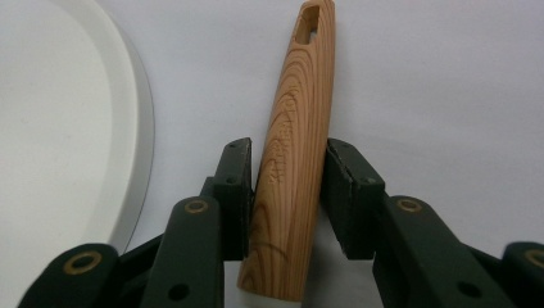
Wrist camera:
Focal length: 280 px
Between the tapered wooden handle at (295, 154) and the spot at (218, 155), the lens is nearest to the tapered wooden handle at (295, 154).
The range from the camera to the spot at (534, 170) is 107 mm.
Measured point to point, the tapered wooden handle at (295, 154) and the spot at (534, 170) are 97 mm apart.
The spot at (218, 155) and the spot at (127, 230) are 46 mm apart.
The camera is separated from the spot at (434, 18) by 128 mm.
